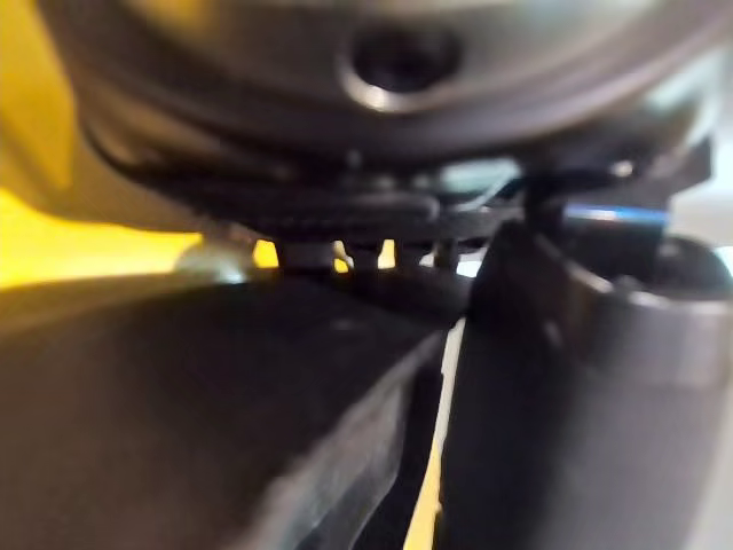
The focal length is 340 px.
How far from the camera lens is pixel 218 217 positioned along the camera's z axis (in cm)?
7.7

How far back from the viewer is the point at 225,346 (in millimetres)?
68

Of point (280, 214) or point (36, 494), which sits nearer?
point (36, 494)

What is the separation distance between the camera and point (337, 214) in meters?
0.070

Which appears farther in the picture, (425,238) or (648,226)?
(425,238)

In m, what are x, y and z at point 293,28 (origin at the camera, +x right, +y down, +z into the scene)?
(-0.010, -0.031, 0.039)

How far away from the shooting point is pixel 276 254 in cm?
10.4

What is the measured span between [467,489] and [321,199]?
2.50 inches

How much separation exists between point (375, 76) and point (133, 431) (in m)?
0.062

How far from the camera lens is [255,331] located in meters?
0.073

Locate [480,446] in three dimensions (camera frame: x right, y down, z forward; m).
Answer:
(0.018, 0.028, 0.064)

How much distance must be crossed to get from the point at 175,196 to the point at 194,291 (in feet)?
0.080

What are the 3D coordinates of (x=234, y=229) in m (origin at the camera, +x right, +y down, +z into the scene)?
(-0.042, -0.018, 0.097)

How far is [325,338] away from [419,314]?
1.03 inches

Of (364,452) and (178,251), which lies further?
(178,251)

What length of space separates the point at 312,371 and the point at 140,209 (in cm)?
6.3

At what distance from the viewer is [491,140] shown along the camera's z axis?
4.9cm

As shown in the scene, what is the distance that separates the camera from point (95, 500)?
0.151 feet

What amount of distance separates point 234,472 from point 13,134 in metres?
0.079

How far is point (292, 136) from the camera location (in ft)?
0.161

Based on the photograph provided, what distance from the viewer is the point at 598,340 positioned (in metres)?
0.045
